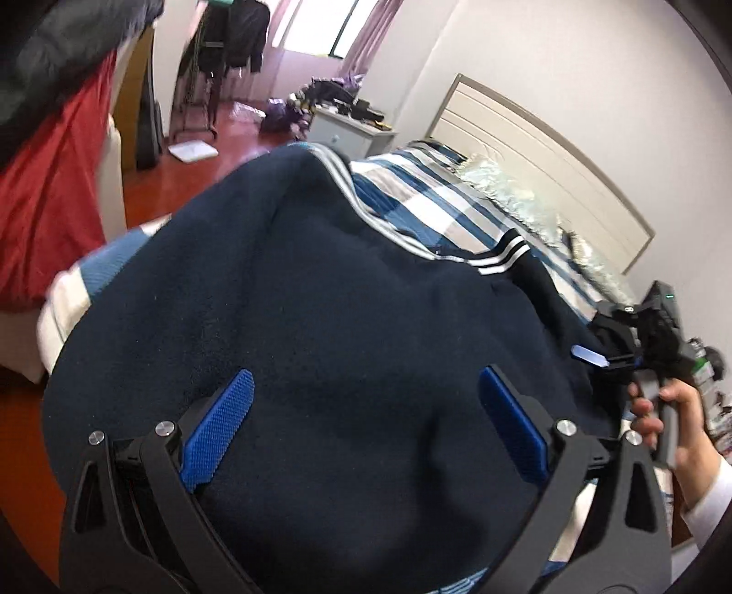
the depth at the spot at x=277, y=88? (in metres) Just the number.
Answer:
2.87
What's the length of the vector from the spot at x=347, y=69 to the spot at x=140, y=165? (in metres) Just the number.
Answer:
2.71
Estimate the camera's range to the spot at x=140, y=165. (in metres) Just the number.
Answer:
1.08
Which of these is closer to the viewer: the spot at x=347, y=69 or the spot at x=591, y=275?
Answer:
spot at x=591, y=275
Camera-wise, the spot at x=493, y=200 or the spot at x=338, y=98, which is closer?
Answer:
spot at x=493, y=200
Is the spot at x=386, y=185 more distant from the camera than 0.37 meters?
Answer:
Yes
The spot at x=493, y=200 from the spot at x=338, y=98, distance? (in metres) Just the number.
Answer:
1.58
